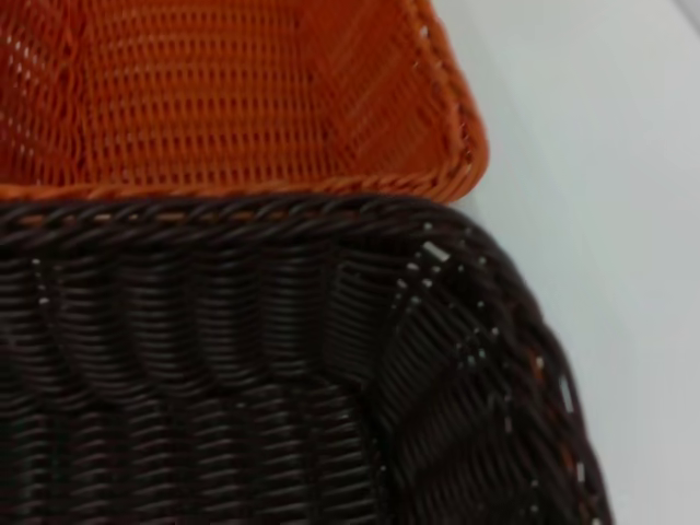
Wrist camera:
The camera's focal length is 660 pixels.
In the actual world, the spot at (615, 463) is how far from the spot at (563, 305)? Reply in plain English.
The actual distance between the spot at (615, 463) and the spot at (563, 305) is close to 7.8 centimeters.
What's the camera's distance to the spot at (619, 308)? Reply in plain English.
The estimated depth of the spot at (619, 308) from the camera is 34.0 centimeters.
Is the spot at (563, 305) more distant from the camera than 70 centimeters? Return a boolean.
False
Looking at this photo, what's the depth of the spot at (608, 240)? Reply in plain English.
Looking through the camera, the spot at (608, 240) is about 36.1 centimeters away.
